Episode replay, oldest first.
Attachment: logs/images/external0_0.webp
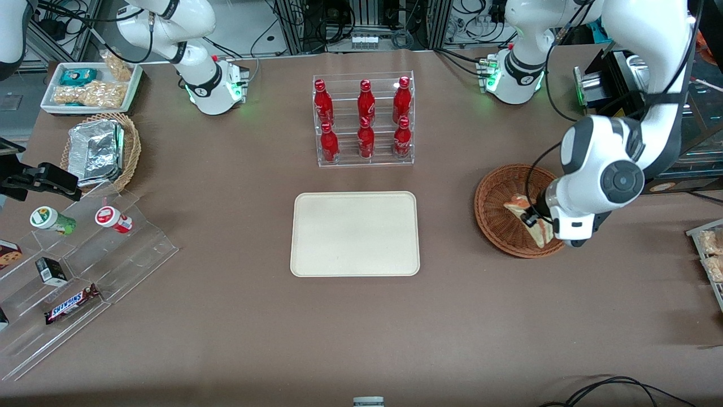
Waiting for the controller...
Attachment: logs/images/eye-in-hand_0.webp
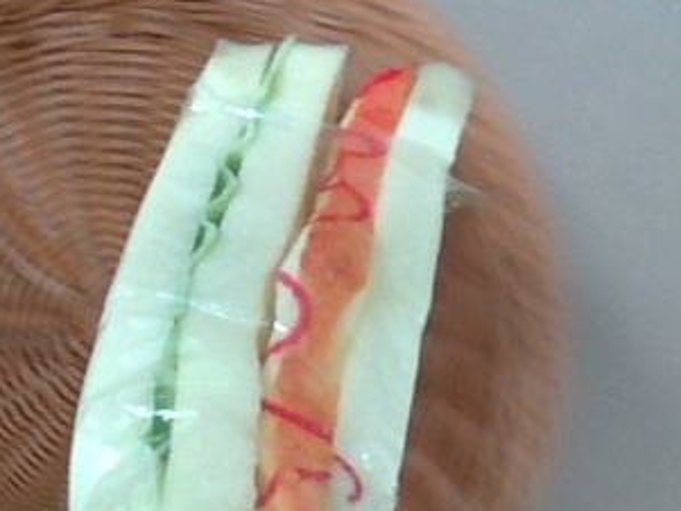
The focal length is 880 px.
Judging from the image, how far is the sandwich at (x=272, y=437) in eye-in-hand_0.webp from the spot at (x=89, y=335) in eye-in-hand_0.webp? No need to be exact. 223mm
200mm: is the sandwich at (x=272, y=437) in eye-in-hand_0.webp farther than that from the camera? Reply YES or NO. NO
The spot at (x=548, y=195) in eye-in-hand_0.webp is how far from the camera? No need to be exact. 303mm
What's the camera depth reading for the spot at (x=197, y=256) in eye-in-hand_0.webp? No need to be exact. 126mm
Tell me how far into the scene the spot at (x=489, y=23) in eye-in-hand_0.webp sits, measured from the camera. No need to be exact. 291mm
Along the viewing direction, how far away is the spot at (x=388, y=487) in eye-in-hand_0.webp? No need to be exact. 115mm
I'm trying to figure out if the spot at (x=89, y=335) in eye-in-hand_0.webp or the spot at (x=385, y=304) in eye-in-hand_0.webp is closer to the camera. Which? the spot at (x=385, y=304) in eye-in-hand_0.webp
